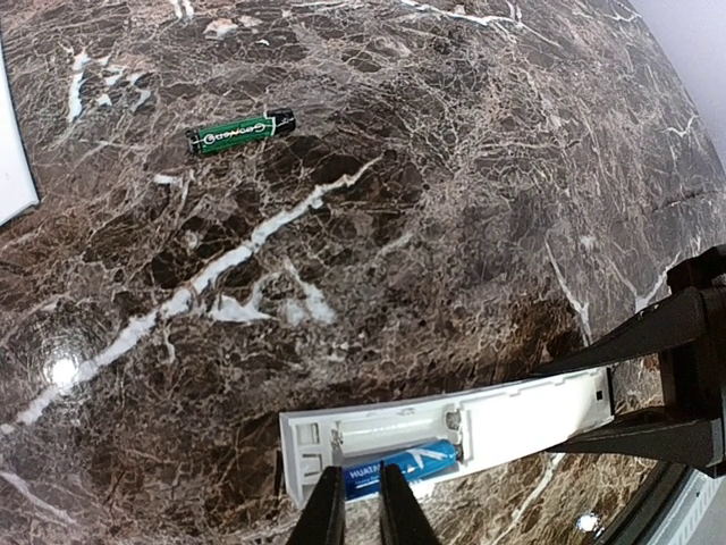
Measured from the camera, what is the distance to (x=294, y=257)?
0.140m

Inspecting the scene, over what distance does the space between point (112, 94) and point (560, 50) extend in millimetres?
305

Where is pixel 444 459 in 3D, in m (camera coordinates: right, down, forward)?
(0.030, 0.061, 0.117)

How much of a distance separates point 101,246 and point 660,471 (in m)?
0.351

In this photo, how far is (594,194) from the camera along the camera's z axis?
211 millimetres

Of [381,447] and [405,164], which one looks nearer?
[381,447]

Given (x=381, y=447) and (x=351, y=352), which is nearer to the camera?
(x=381, y=447)

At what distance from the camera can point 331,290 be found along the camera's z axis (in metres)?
0.142

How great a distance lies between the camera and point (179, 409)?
11.6cm

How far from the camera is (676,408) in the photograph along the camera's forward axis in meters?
0.134

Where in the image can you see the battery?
(403, 464)

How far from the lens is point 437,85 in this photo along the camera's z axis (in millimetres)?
183

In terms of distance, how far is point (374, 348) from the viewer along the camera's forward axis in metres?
0.143

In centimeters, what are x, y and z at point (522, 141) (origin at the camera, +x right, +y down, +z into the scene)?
(9.5, -7.4, 19.6)

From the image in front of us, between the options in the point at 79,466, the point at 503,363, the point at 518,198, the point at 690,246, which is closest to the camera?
the point at 79,466

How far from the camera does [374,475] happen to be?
10.6cm

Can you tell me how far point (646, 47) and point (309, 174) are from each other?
0.511m

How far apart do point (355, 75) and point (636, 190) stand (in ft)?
0.740
